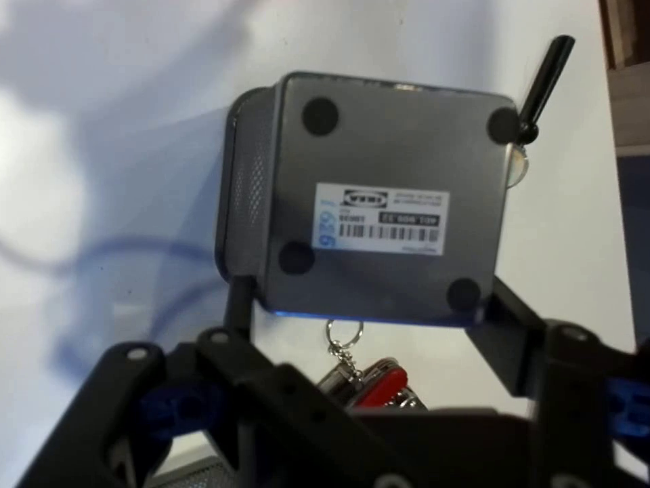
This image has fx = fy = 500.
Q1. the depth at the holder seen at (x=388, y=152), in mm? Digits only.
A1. 135

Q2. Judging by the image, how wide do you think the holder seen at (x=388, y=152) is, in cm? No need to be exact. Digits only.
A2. 7

